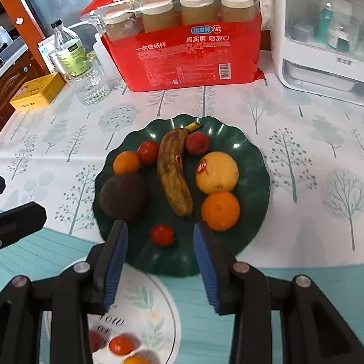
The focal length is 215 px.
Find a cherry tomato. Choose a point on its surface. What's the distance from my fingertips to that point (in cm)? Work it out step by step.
Where the fingertips would meet: pixel (161, 229), depth ≈ 12.9 cm
Cherry tomato: pixel (162, 234), depth ≈ 24.6 cm
Ahead = object depth - fingertip depth = 24.6 - 12.9 = 11.7 cm
Right of the fingertips ≈ 0.2 cm
Down from the fingertips ≈ 3.9 cm
Total distance = √(ahead² + right² + down²) = √(11.7² + 0.2² + 3.9²) = 12.3 cm
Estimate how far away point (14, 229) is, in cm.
9.4
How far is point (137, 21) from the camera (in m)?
0.299
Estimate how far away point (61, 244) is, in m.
0.298
